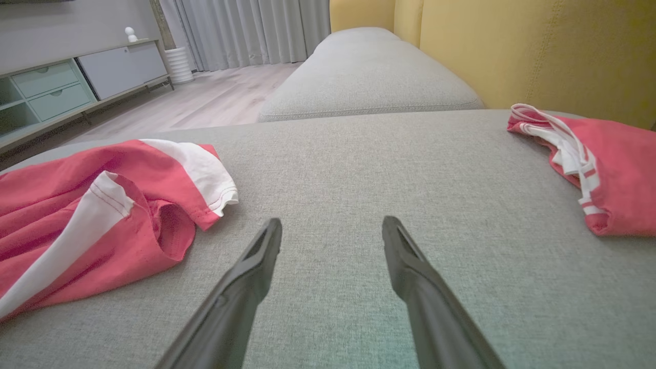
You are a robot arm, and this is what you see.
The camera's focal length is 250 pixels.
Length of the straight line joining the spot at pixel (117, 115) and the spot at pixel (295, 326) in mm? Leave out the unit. 2813
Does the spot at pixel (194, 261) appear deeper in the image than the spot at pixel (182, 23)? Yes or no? no
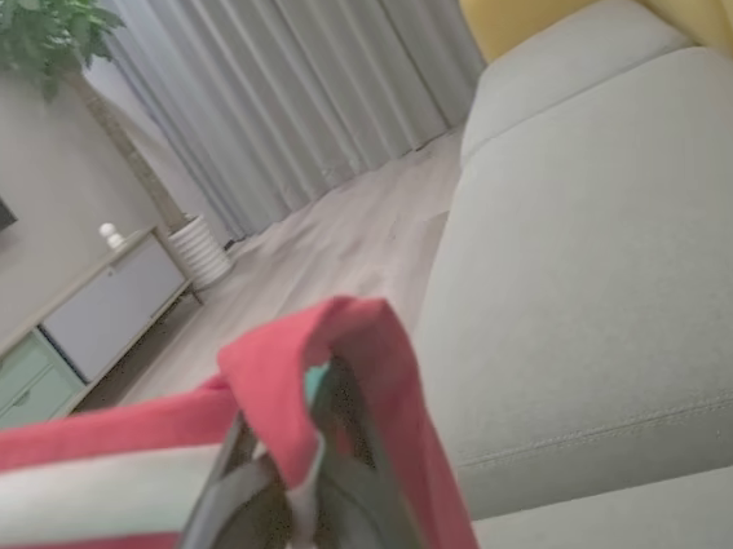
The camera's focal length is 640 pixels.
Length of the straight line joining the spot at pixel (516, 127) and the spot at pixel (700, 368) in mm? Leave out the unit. 1027
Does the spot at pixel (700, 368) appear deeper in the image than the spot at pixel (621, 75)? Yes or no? no
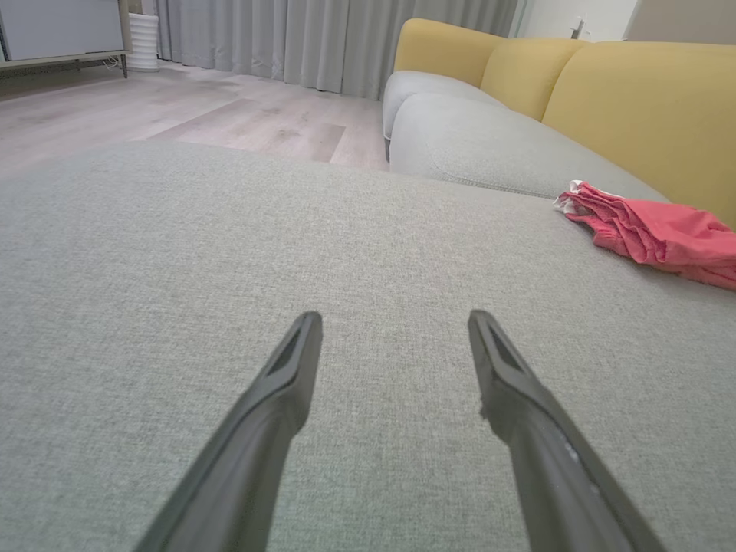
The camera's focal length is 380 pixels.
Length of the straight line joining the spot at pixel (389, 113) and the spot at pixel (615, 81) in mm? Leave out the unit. 1068
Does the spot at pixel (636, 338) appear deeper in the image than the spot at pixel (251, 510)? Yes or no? yes
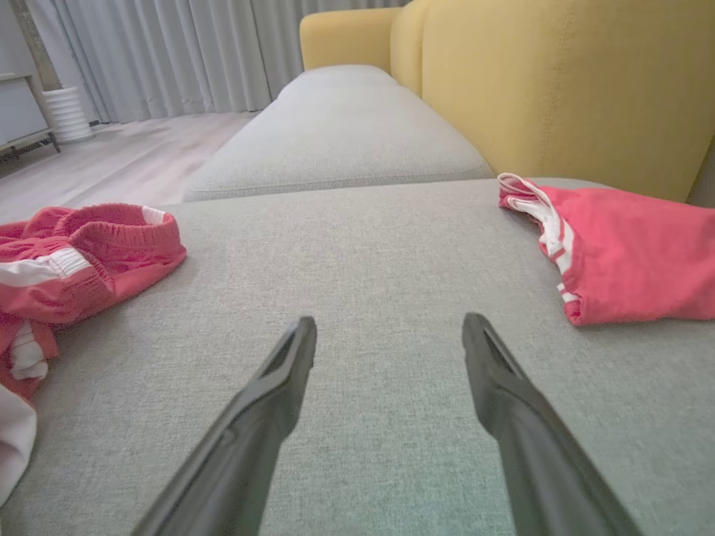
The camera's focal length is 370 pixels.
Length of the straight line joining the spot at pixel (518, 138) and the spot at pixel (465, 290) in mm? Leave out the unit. 479
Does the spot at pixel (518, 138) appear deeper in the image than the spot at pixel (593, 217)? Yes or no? yes
